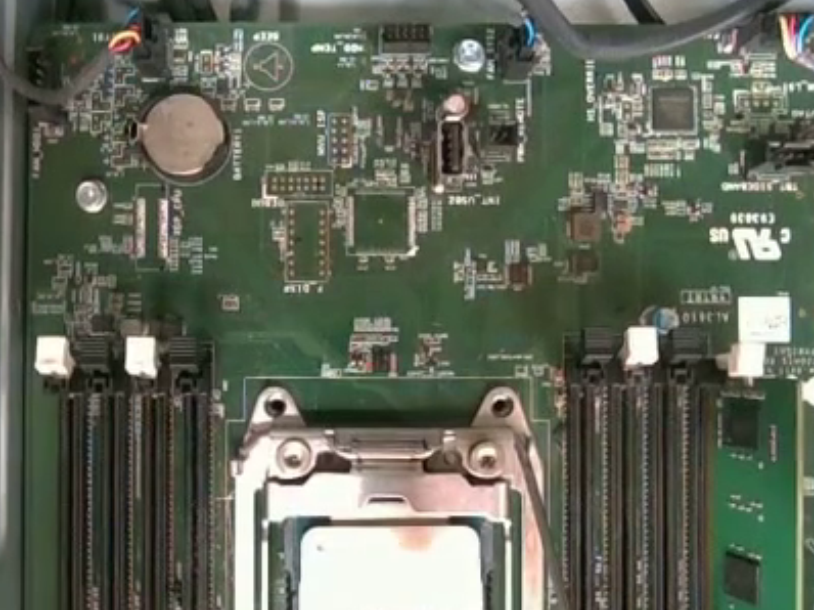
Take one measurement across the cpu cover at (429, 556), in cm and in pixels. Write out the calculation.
True size ≈ 7.7 cm
Opposite edges: (234, 556), (547, 556)
Apparent size = 547 − 234 = 313 px
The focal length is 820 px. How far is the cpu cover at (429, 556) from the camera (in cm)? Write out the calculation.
Distance from the camera = focal length × true size / apparent size = 820 × 7.7 / 313 = 20.2 cm
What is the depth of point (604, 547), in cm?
19.9
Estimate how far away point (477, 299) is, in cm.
20.2
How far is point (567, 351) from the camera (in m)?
0.202
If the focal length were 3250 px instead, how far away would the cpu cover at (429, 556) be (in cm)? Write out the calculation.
Distance from the camera = focal length × true size / apparent size = 3250 × 7.7 / 313 = 80.0 cm
